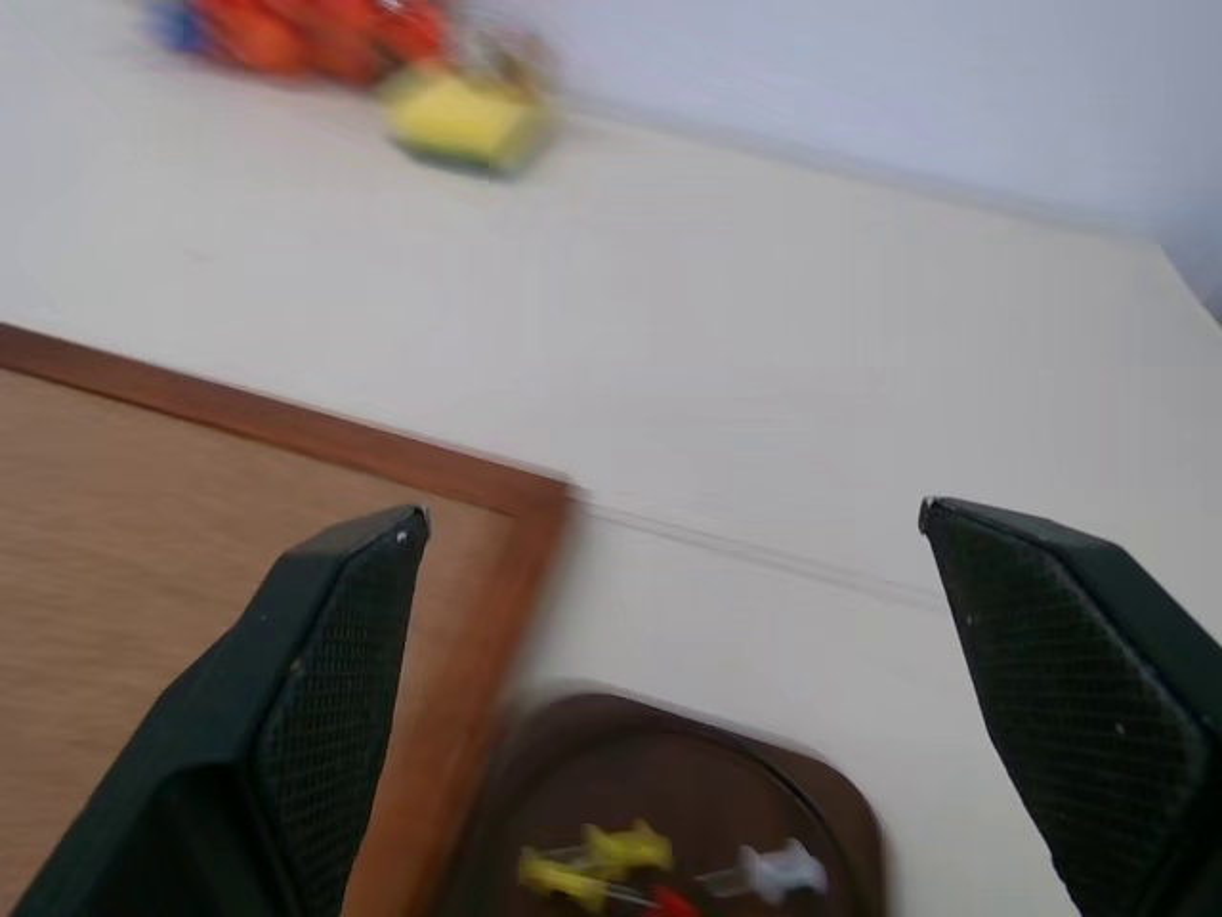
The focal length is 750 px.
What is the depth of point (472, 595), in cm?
19.6
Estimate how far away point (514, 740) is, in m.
0.169
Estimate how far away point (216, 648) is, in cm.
6.5
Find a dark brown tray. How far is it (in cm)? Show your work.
Pixel: (596, 759)
Endpoints: (478, 805), (867, 805)
Size in the image = 867 − 478 = 389 px
True size ≈ 8.8 cm
Distance = focal length × true size / size in the image = 750 × 8.8 / 389 = 17.0 cm
